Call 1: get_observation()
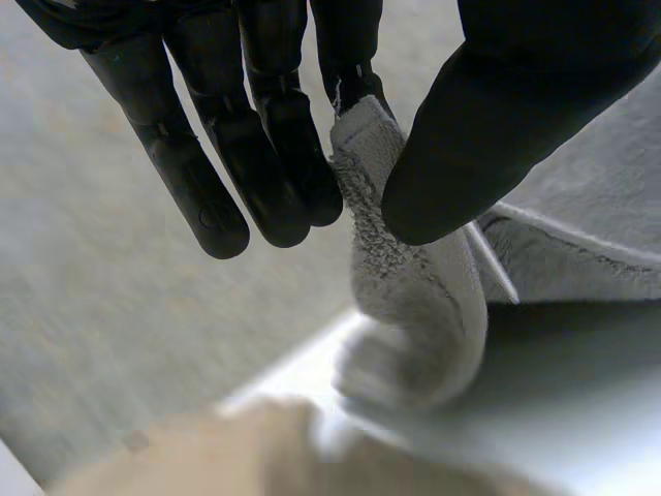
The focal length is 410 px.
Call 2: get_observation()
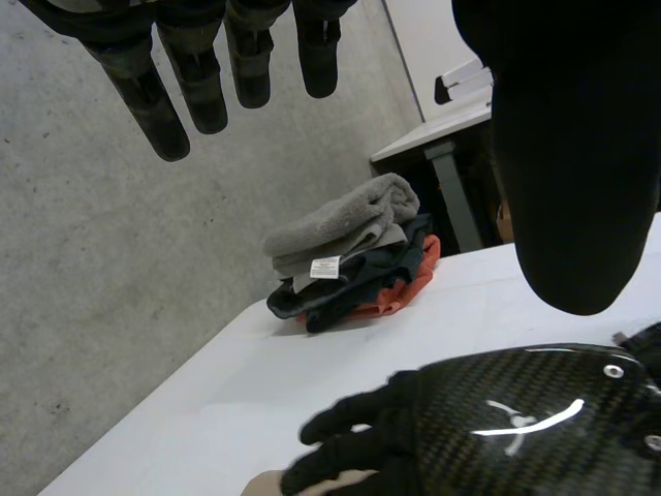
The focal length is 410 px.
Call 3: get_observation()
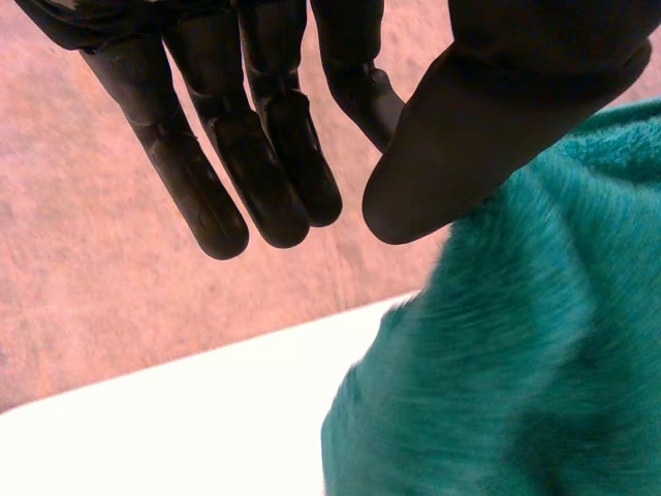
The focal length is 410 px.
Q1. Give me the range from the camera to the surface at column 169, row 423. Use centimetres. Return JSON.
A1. {"answer_cm": 46.3}

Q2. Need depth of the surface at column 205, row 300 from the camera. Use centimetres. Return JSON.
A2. {"answer_cm": 65.7}

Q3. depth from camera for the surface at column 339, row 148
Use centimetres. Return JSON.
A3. {"answer_cm": 68.5}

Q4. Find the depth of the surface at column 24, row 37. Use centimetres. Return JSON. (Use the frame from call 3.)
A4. {"answer_cm": 54.7}

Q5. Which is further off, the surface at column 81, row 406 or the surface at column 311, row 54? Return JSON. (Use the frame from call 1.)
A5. {"answer": "surface at column 311, row 54"}

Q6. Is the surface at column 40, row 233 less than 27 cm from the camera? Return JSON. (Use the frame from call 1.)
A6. {"answer": false}

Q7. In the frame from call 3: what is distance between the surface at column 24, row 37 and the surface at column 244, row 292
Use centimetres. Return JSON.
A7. {"answer_cm": 46.8}

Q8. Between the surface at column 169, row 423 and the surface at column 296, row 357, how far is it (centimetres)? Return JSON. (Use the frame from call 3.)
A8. {"answer_cm": 18.3}

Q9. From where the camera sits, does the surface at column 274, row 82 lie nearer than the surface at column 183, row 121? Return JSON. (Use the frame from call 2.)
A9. {"answer": false}

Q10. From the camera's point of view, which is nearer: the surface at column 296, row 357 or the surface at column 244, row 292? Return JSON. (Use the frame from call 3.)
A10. {"answer": "surface at column 296, row 357"}

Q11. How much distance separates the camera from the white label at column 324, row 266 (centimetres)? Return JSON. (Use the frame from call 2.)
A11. {"answer_cm": 58.3}

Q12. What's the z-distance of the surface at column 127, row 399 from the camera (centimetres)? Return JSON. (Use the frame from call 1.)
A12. {"answer_cm": 54.2}

